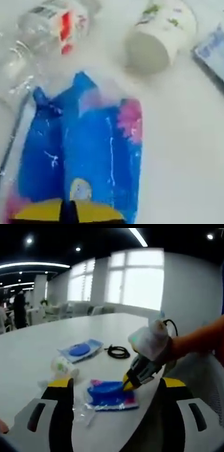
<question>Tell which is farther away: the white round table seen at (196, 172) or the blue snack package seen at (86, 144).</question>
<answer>The white round table</answer>
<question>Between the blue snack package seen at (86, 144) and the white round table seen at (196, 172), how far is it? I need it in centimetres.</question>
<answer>10.8 centimeters</answer>
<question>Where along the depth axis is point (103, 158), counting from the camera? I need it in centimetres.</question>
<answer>14.1 centimeters</answer>
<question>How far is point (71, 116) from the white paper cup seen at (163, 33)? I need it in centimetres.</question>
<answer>11.8 centimeters</answer>
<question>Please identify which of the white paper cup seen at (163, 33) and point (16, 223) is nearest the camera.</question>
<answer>Point (16, 223)</answer>
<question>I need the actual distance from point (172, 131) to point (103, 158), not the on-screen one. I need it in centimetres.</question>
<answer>7.9 centimeters</answer>
